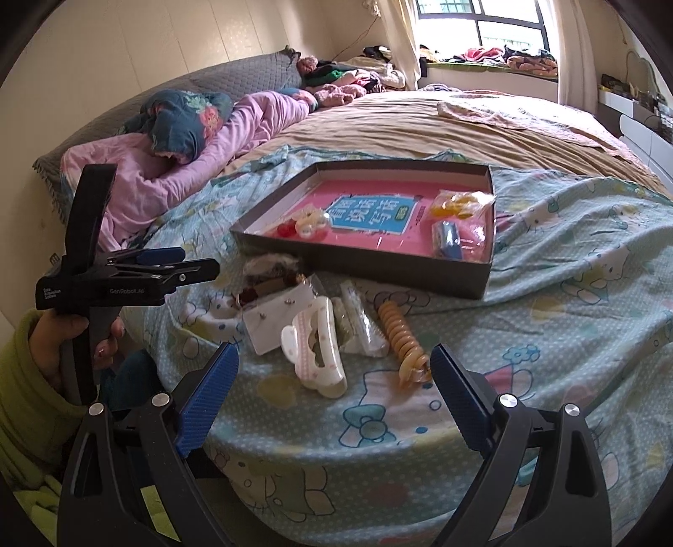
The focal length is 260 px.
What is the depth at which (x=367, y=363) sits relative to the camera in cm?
18.0

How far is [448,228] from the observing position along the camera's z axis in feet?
0.713

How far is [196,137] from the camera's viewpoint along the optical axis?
584 millimetres

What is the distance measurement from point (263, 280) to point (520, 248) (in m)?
0.279

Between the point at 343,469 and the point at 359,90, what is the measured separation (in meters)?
1.930

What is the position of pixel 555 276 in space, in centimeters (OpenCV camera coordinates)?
(20.1, -0.1, 17.0)

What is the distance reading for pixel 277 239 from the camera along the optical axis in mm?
264

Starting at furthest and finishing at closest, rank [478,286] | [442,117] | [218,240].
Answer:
1. [442,117]
2. [218,240]
3. [478,286]

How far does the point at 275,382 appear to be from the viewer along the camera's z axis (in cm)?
18.0

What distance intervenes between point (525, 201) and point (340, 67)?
7.059ft

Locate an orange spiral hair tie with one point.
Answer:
(402, 337)

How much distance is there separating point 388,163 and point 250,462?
42.3cm

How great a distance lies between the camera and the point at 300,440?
148 mm

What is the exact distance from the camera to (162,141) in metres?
0.495

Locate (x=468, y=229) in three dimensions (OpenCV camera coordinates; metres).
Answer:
(0.145, -0.052, 0.248)

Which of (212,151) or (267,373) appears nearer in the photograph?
(267,373)

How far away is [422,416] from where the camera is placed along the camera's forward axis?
0.456 feet

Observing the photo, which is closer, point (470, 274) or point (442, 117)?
point (470, 274)
